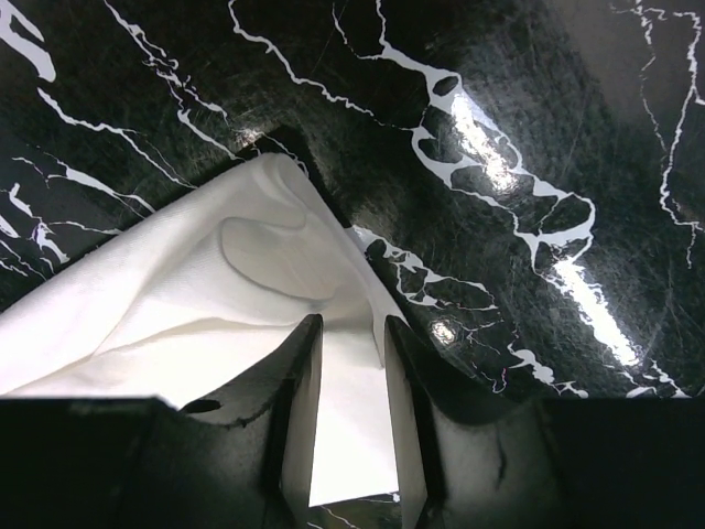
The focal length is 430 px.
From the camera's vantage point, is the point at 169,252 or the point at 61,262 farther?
the point at 61,262

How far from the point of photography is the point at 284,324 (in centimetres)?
16.6

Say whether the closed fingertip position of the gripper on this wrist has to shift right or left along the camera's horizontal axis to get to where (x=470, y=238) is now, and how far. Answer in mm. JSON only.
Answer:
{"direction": "right", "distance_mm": 43}

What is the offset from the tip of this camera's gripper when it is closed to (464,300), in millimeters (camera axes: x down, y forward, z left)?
(-7, 24, -45)

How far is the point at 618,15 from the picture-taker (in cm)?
11.0

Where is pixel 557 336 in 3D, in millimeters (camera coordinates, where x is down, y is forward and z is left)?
(29, 182, -85)

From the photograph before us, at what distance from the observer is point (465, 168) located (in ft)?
0.454

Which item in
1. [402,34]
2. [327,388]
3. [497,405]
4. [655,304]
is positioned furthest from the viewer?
[327,388]

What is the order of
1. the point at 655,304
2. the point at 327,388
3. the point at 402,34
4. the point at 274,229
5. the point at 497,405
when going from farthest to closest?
the point at 327,388 → the point at 655,304 → the point at 274,229 → the point at 402,34 → the point at 497,405

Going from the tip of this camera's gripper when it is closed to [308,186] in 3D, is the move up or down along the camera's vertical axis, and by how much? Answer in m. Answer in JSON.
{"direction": "up", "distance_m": 0.046}

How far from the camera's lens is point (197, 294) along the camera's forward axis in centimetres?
15.7

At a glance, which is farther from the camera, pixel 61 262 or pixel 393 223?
pixel 61 262

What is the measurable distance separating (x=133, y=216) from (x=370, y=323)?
97mm

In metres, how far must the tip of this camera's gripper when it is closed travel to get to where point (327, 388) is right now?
0.068

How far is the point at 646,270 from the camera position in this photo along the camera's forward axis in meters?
0.158

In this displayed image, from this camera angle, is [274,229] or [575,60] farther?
[274,229]

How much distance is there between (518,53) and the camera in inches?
4.60

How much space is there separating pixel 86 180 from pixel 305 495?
0.130 metres

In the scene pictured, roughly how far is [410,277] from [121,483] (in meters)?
0.143

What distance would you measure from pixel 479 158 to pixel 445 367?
2.83 inches

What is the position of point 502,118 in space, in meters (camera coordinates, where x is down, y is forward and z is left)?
(-0.045, 0.128, -0.043)

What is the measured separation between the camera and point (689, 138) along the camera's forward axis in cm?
12.7

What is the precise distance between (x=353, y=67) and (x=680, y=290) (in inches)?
5.75

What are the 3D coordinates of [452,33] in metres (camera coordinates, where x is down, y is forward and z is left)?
(-0.063, 0.115, -0.026)

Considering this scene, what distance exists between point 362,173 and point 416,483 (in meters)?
0.098

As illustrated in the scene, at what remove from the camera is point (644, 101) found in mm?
122

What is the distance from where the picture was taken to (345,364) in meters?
0.184
